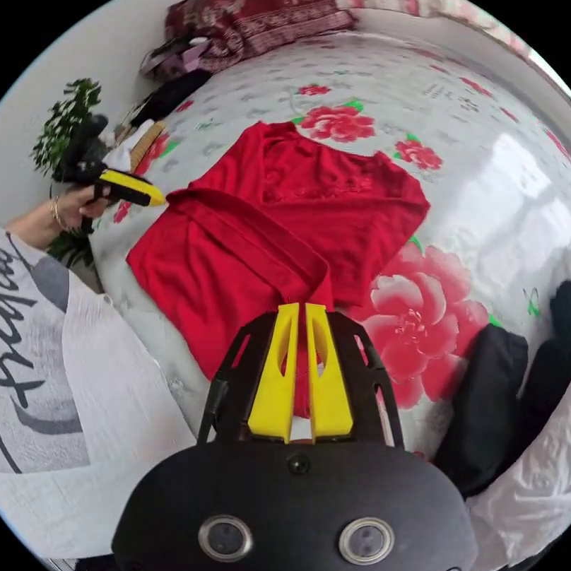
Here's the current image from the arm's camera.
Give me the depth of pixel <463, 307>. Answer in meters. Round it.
0.17 m
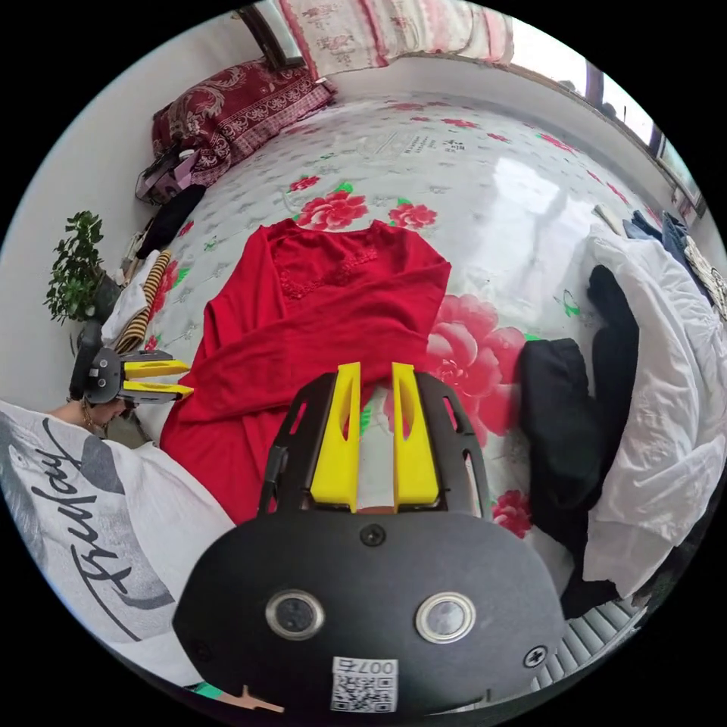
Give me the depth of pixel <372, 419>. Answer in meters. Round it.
0.23 m
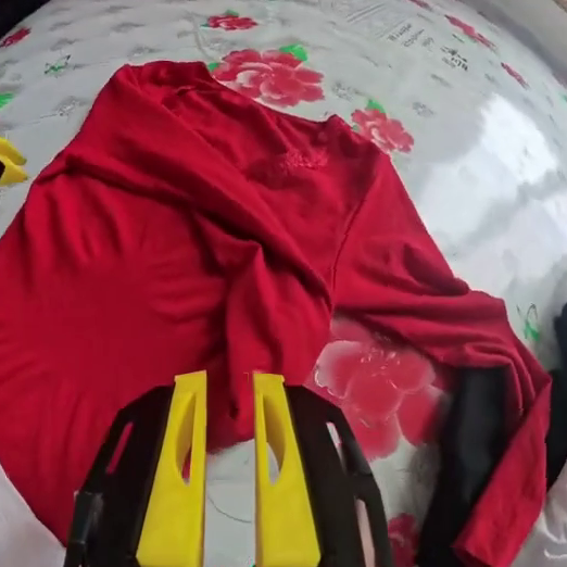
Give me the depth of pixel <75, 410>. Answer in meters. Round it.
0.20 m
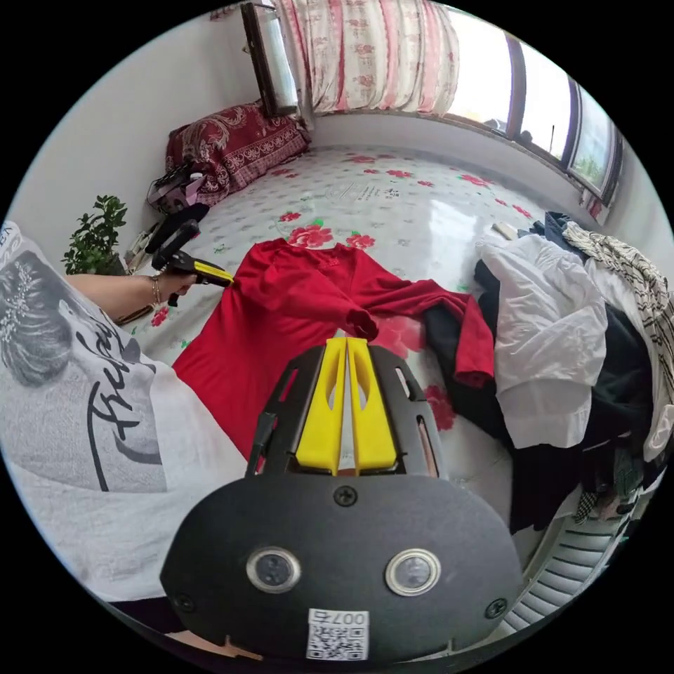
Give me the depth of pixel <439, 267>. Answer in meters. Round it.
0.43 m
